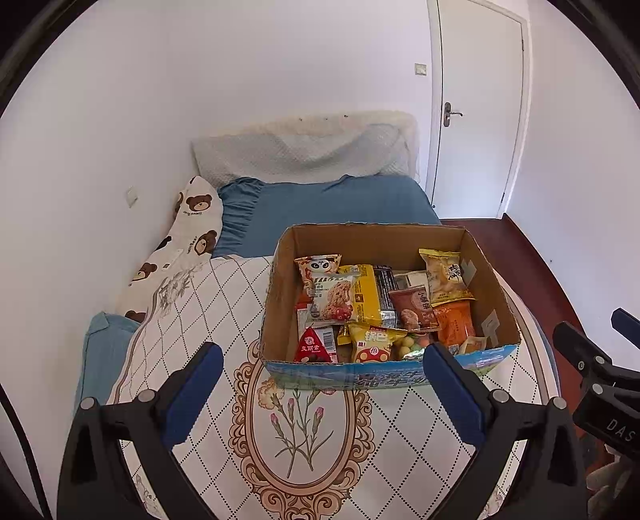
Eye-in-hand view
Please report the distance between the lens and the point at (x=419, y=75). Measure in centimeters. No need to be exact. 113 centimeters
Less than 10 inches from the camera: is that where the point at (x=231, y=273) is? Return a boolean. False
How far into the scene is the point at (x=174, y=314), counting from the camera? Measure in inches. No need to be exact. 18 inches
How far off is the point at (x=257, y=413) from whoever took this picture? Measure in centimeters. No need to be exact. 31 centimeters
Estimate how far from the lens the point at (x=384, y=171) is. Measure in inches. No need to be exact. 61 inches
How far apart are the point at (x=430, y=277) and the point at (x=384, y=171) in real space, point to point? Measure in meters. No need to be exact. 1.34 meters
